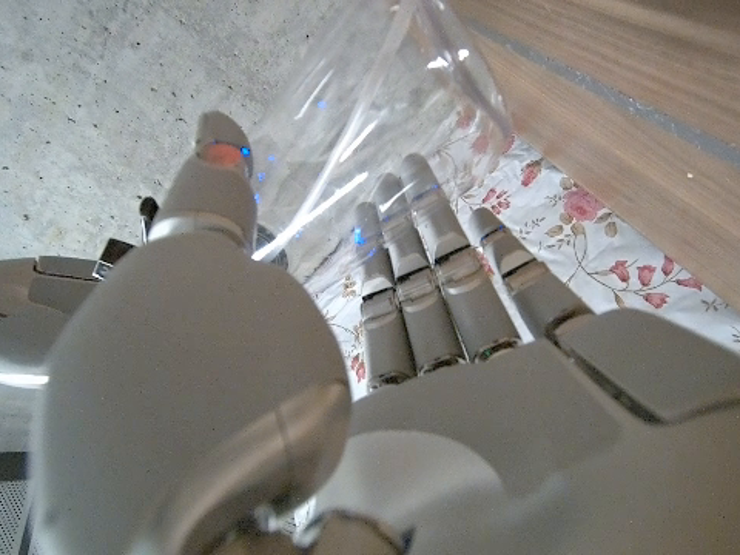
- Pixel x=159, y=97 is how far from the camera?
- Pixel x=159, y=97 sits about 59.9 cm away.
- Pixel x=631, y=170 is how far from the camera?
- Pixel x=631, y=170 sits about 31.3 cm away.
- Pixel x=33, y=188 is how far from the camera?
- Pixel x=33, y=188 sits about 62.0 cm away.
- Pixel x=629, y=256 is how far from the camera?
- Pixel x=629, y=256 sits about 43.6 cm away.
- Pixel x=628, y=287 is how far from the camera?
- Pixel x=628, y=287 sits about 42.6 cm away.
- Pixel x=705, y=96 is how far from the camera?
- Pixel x=705, y=96 sits about 17.4 cm away.
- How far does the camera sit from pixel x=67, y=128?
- Pixel x=67, y=128 sits about 58.4 cm away.
